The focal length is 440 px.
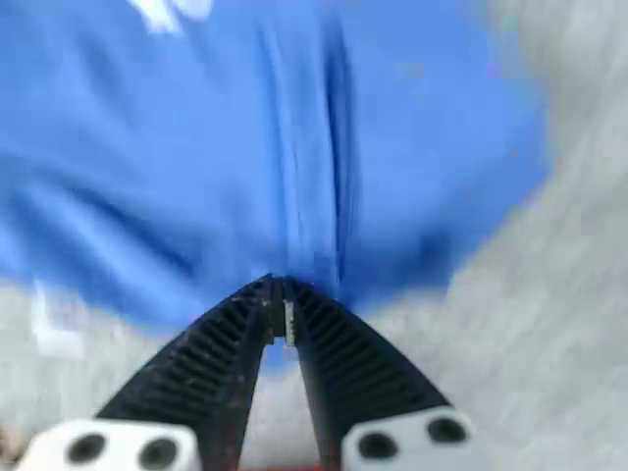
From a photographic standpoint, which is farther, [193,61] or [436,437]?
[193,61]

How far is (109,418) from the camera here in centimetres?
8.1

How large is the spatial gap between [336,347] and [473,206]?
0.262ft

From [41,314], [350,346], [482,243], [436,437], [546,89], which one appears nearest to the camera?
[436,437]

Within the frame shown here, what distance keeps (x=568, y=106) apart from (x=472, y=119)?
29 mm

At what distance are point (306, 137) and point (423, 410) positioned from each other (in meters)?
0.094

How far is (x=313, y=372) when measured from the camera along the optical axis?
9.6 cm

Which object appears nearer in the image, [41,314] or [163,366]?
[163,366]

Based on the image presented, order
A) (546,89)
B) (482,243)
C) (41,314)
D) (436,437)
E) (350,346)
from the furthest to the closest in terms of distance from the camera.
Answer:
(41,314), (482,243), (546,89), (350,346), (436,437)

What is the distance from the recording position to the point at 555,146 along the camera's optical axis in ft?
0.473

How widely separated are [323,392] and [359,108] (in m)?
0.091

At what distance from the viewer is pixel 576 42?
0.129 m

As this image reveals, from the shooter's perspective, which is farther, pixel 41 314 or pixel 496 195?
pixel 41 314

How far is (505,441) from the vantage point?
21.1cm

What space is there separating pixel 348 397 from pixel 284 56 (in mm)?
102

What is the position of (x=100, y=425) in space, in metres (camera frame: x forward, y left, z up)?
(0.078, 0.036, -0.034)

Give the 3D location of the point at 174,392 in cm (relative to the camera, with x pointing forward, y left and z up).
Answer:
(8.7, 2.6, -3.2)

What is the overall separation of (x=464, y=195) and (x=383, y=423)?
95mm

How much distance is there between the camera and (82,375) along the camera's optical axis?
210 mm

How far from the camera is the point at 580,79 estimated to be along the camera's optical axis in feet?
0.440

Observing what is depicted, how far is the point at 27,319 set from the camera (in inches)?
7.77

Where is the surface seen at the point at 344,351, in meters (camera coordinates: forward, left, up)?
(0.100, -0.008, -0.028)

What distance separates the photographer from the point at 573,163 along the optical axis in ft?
0.479
